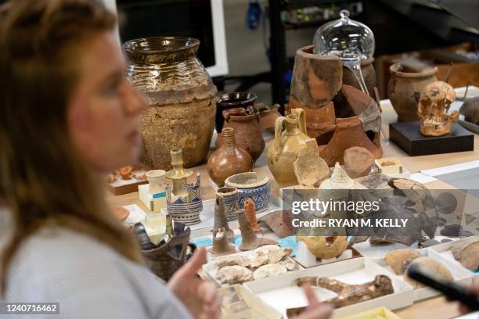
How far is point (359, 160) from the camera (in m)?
2.344
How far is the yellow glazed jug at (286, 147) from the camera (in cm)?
236.5
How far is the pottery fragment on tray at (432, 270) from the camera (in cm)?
172.0
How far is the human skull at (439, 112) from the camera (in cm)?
265.0
